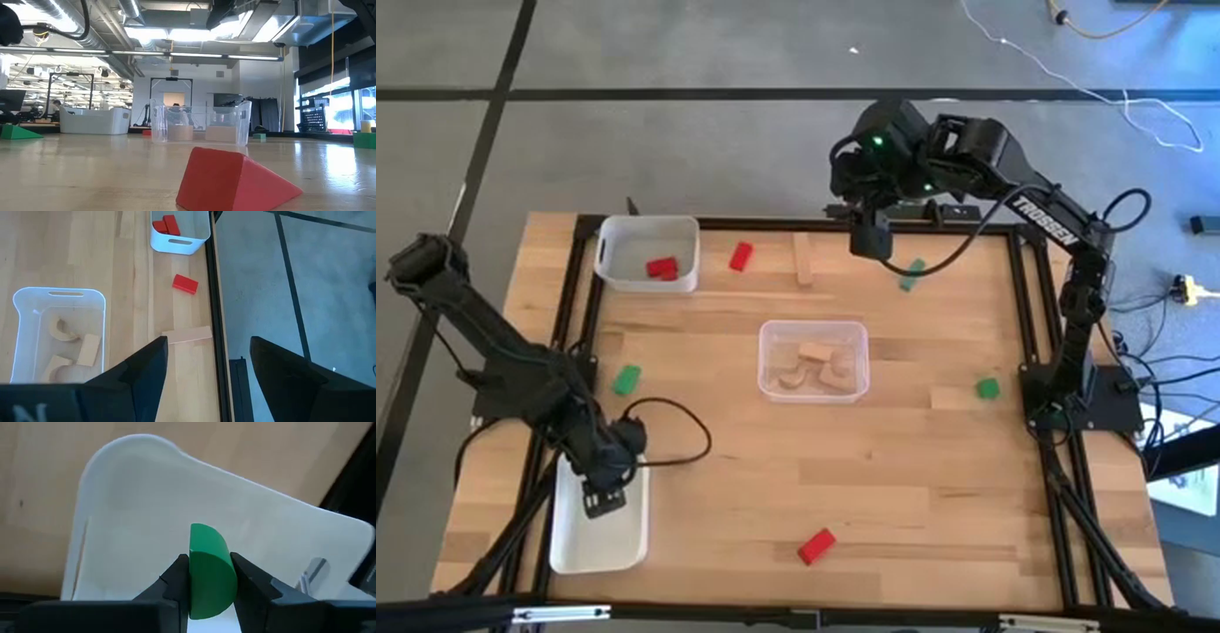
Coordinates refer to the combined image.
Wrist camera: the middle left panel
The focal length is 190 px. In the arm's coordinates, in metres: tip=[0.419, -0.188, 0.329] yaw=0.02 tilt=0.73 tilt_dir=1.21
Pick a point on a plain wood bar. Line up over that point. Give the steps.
Plain wood bar: pixel (187, 335)
Going straight down, the gripper lands at: (143, 369)
Error right in the image ≈ 0.098 m
Error up in the image ≈ 0.081 m
Image right, in the arm's axes = (cos(yaw), sin(yaw)) = (cos(0.02), sin(0.02)) = (1.000, 0.020)
Image up, in the arm's axes = (-sin(yaw), cos(yaw)) = (-0.020, 1.000)
Move = error right * image right + error up * image up = 0.098 * (1.000, 0.020) + 0.081 * (-0.020, 1.000) = (0.096, 0.083) m
New position = tip + move = (0.419, -0.188) + (0.096, 0.083) = (0.515, -0.105) m
Length of the move = sqrt(0.096^2 + 0.083^2) = 0.127 m
Lined up to begin with (within 0.02 m)? 0.127 >= 0.02, so no
